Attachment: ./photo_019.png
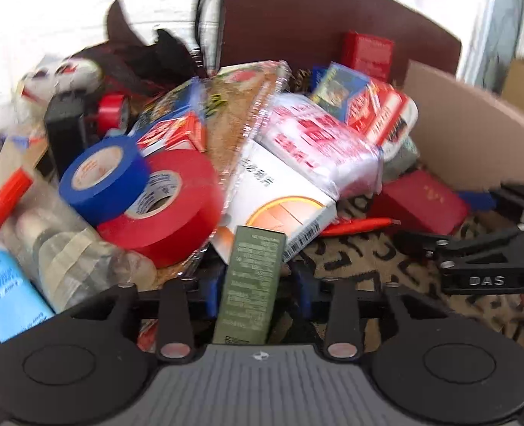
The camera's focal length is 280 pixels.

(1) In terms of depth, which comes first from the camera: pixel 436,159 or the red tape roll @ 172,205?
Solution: the red tape roll @ 172,205
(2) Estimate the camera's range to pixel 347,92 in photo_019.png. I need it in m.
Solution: 0.245 meters
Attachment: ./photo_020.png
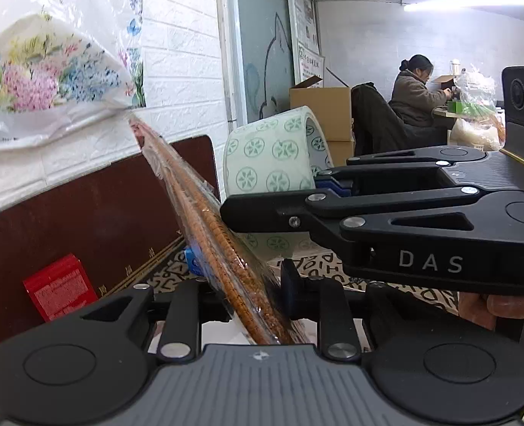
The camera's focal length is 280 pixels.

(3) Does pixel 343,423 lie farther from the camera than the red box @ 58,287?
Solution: nope
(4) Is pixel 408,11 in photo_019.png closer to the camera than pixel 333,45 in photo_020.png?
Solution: yep
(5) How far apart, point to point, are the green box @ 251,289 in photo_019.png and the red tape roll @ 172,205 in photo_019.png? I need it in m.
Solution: 0.058 meters
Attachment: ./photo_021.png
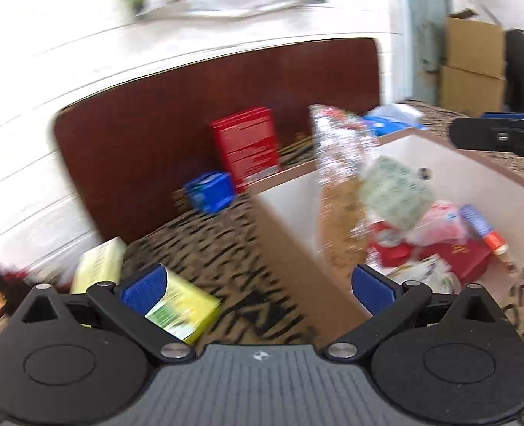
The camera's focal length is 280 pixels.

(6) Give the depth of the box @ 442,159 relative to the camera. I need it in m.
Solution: 0.381 meters
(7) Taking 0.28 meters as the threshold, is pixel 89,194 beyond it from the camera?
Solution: yep
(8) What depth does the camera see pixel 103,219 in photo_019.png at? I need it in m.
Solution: 0.138 meters
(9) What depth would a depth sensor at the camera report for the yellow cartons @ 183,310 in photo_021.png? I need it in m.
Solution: 0.298 meters
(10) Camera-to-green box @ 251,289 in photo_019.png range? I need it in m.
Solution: 0.125 meters
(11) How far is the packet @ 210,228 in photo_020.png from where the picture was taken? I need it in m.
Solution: 0.118 meters
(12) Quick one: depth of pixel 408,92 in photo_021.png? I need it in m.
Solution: 0.952 meters
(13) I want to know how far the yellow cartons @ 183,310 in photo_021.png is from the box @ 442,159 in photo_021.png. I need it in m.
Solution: 0.427 meters
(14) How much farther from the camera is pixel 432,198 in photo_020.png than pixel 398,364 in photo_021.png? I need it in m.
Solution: 0.033 meters
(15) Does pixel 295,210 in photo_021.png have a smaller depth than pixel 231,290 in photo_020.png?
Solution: nope
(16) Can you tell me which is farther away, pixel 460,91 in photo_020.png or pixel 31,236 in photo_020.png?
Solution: pixel 460,91 in photo_020.png
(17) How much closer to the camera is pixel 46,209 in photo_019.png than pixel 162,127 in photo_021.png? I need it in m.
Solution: 0.313 meters
